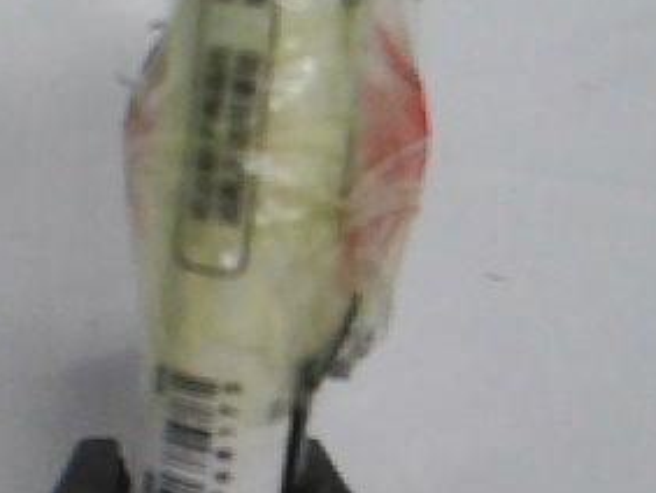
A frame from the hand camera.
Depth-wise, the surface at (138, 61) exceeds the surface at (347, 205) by 6.3 centimeters.
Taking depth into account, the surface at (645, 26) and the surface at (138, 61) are 8.1 centimeters apart.
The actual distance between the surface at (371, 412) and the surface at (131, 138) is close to 8.6 centimeters.
